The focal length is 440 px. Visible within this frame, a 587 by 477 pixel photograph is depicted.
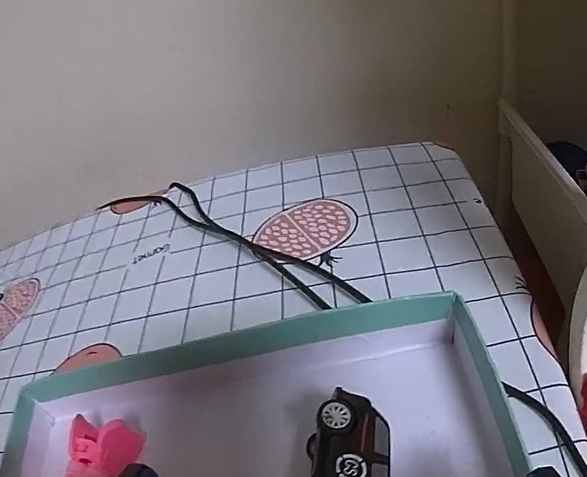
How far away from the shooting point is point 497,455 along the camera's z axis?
135 millimetres

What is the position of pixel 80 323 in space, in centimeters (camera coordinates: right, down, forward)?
(-14.9, 5.1, 27.2)

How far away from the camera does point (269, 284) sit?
255 mm

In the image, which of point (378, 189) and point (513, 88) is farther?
point (513, 88)

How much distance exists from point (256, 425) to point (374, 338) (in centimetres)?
6.5

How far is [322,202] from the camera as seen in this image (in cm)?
30.8

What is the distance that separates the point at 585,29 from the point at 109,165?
1.639ft

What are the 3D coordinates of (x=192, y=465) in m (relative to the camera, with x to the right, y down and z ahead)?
(-0.047, 0.097, 0.168)

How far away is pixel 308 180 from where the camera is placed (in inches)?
13.19

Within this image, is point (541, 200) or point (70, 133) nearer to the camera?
point (541, 200)

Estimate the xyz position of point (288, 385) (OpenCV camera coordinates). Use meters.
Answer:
(-0.003, 0.066, 0.188)

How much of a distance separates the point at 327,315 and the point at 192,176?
317 mm

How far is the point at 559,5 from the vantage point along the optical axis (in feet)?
1.00

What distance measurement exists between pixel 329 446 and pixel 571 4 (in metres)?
0.42

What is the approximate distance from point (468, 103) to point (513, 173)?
8.5 centimetres

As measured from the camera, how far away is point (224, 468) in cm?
16.4

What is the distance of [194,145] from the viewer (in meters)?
0.44

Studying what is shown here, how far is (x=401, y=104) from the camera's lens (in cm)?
40.4

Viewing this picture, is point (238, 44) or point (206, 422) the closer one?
point (206, 422)

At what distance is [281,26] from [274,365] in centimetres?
30.4

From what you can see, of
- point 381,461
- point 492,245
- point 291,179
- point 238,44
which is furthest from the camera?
point 238,44

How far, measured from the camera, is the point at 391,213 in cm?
28.3

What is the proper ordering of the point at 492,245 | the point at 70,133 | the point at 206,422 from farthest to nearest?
1. the point at 70,133
2. the point at 492,245
3. the point at 206,422
